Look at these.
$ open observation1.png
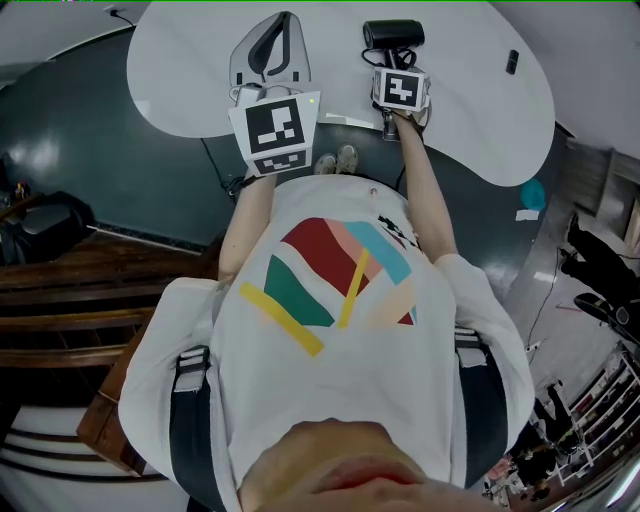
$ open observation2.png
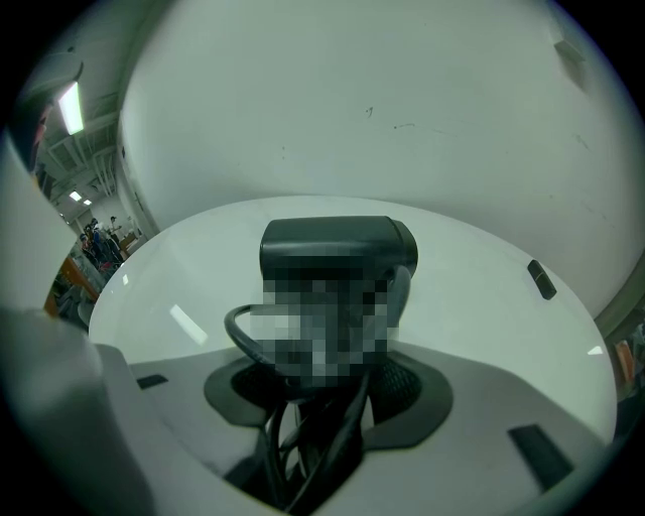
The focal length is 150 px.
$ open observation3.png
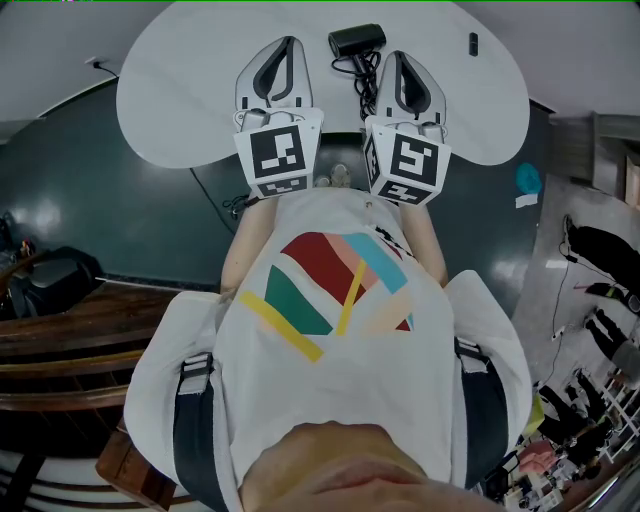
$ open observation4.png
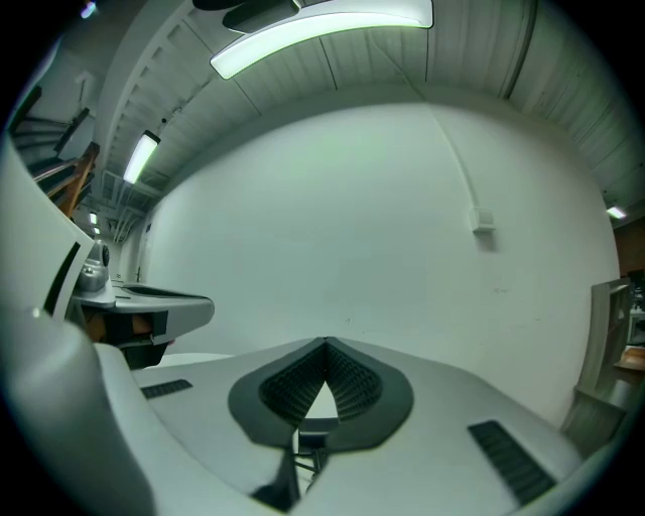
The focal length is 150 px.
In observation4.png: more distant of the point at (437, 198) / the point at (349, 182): The point at (349, 182)
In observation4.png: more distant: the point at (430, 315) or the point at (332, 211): The point at (332, 211)
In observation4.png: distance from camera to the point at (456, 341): 36 cm
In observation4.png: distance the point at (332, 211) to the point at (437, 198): 39 cm
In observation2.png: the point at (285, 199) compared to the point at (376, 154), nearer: The point at (376, 154)
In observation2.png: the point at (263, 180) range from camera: 42 cm
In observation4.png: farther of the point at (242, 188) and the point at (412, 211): The point at (242, 188)
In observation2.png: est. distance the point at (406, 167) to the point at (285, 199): 32 cm
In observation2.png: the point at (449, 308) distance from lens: 16 cm
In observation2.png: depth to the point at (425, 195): 30 cm
